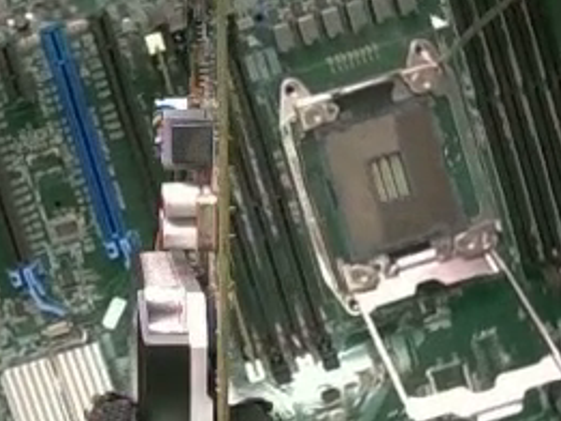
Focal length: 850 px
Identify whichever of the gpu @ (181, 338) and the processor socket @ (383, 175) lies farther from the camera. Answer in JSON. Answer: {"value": "processor socket"}
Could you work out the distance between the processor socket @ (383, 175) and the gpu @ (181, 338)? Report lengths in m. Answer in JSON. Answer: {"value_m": 0.239}
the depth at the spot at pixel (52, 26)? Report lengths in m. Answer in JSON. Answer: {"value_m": 0.336}
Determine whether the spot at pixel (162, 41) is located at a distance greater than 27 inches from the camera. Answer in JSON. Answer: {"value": false}
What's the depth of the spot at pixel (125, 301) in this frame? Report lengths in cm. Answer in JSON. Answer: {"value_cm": 35.3}
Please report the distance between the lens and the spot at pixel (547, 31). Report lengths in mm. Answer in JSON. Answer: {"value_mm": 369}
